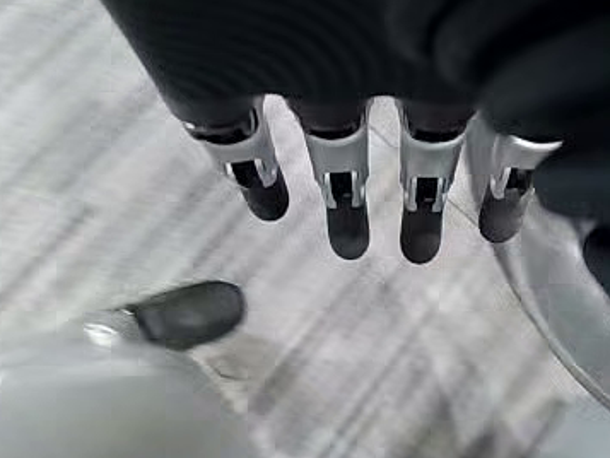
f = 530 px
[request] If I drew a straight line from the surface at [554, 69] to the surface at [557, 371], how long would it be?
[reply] 59.7 centimetres
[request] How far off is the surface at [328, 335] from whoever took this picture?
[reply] 54.7 centimetres
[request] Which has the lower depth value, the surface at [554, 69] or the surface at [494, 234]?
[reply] The surface at [554, 69]
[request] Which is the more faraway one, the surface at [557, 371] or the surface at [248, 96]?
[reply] The surface at [557, 371]
